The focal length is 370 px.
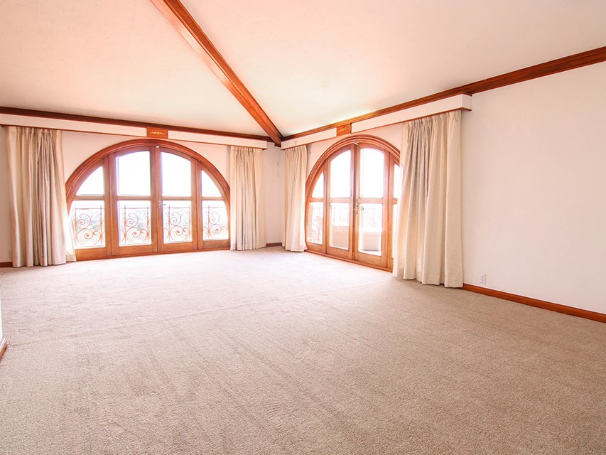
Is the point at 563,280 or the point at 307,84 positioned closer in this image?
the point at 563,280

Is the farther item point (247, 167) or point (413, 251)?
point (247, 167)

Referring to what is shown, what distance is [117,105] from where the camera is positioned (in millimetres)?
5905

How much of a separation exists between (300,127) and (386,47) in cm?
322

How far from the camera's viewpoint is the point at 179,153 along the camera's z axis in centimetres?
717

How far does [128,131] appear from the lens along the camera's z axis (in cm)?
642

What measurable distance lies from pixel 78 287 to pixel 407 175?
14.8ft

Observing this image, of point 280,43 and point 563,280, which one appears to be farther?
point 280,43

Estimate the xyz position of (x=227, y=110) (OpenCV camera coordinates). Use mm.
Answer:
(-1354, -2101, 6568)

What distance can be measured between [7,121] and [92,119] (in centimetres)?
114

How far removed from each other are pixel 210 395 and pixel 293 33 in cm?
398

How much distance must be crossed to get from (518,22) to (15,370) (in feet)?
15.6

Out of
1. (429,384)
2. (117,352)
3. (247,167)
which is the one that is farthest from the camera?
(247,167)

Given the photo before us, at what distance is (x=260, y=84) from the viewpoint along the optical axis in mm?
5764

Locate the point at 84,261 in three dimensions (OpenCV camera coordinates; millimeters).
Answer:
(-3699, 583, 6182)

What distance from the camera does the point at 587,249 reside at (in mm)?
3472

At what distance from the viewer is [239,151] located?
7616 mm

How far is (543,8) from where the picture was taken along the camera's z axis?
3047 millimetres

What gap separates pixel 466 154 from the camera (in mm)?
4459

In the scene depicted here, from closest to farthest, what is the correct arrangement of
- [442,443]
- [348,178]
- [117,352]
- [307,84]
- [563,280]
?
[442,443] → [117,352] → [563,280] → [307,84] → [348,178]

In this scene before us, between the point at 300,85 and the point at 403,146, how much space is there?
180cm

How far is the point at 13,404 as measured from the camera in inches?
79.2

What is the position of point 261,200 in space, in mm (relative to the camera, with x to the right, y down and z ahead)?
(-893, -578, 7916)
